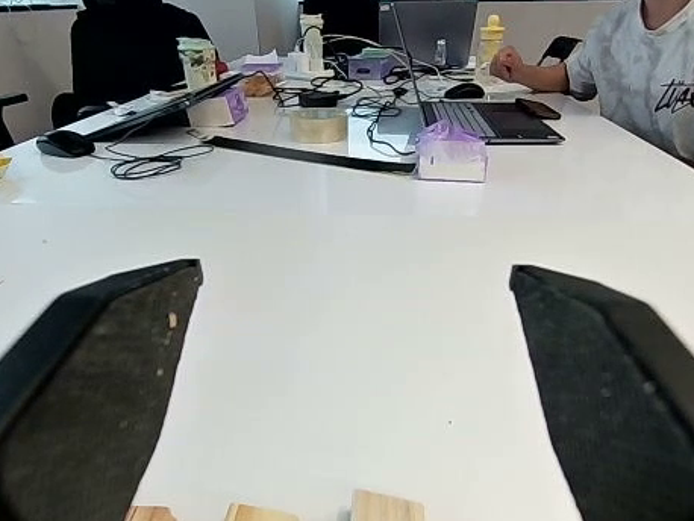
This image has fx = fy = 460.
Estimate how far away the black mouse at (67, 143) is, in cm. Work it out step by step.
Physical size ≈ 9.0 cm
Edges: (37, 143), (93, 143)
Size in pixels = 93 - 37 = 56 px
Depth = focal length * physical size / size in pixels = 460 * 9.0 / 56 = 73.9 cm
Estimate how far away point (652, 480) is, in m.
0.057
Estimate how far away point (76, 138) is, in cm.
76.2
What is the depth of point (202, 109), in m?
0.891
